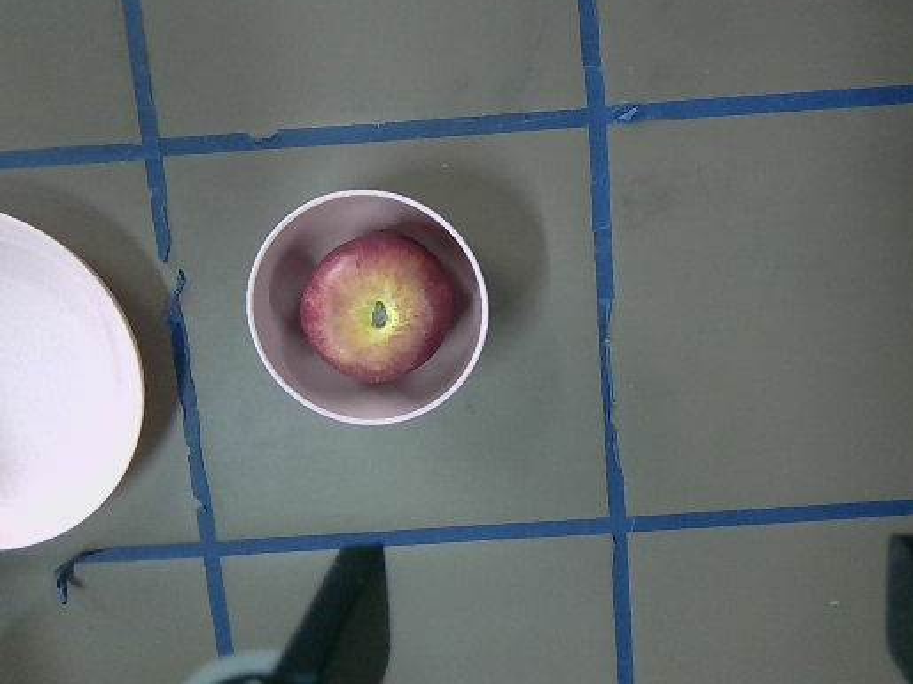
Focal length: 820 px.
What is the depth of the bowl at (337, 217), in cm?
41.2
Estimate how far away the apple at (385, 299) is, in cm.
39.6
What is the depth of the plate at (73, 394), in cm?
46.8
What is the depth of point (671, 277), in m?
0.459
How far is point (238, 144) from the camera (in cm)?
44.9
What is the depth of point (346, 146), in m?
0.449
